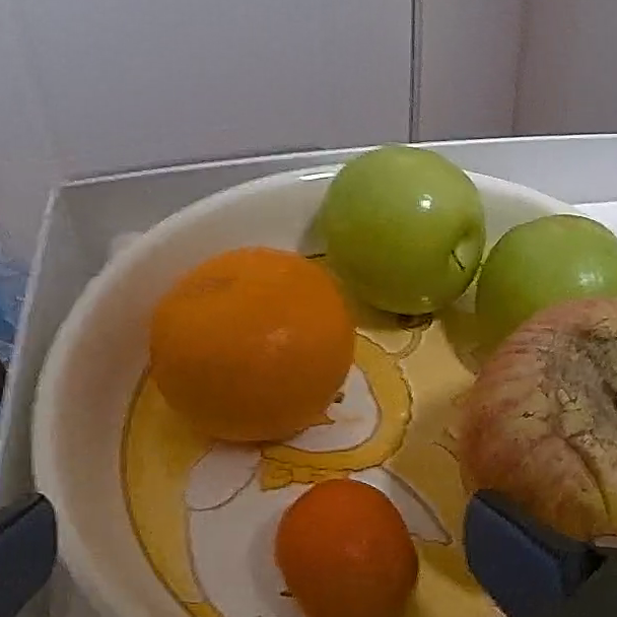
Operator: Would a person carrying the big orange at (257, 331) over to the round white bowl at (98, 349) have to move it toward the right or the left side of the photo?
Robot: Left.
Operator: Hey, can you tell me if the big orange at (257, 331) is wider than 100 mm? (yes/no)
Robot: No.
